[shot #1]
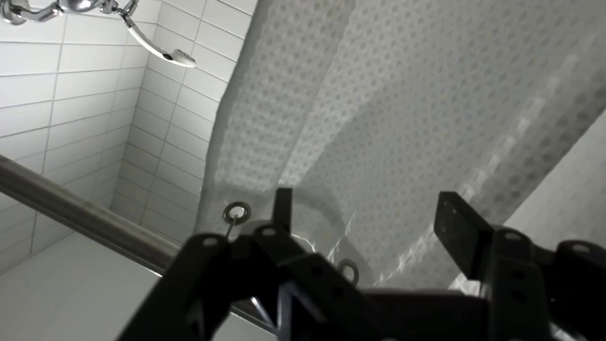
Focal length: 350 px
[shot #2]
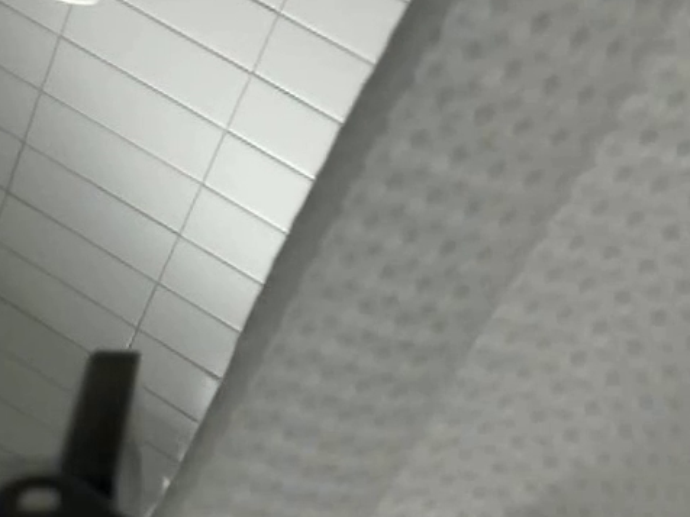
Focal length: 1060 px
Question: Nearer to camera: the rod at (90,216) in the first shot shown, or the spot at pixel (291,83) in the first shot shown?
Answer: Between the rod at (90,216) in the first shot shown and the spot at pixel (291,83) in the first shot shown, the lens is nearest to the spot at pixel (291,83) in the first shot shown.

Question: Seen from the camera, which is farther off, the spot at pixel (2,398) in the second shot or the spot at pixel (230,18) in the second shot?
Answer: Checking the spot at pixel (2,398) in the second shot against the spot at pixel (230,18) in the second shot, the farther from the camera turns out to be the spot at pixel (2,398) in the second shot.

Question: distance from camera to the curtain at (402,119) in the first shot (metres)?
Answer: The estimated depth of the curtain at (402,119) in the first shot from the camera is 0.227 m.

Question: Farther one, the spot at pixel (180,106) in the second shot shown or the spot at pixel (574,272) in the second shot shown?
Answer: Between the spot at pixel (180,106) in the second shot shown and the spot at pixel (574,272) in the second shot shown, the more distant from the lens is the spot at pixel (180,106) in the second shot shown.

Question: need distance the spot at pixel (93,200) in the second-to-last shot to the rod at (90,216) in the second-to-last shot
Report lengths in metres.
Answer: As the crow flies, the spot at pixel (93,200) in the second-to-last shot to the rod at (90,216) in the second-to-last shot is 1.158 m.

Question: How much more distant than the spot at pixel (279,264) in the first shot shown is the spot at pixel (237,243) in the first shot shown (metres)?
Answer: Behind the spot at pixel (279,264) in the first shot shown, at a greater camera distance, sits the spot at pixel (237,243) in the first shot shown, by 0.024 m.

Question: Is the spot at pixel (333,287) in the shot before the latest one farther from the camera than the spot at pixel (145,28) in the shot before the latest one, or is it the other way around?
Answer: Out of the spot at pixel (333,287) in the shot before the latest one and the spot at pixel (145,28) in the shot before the latest one, the one further from the camera is the spot at pixel (145,28) in the shot before the latest one.

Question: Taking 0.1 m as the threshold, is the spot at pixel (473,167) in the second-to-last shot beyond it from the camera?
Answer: Yes

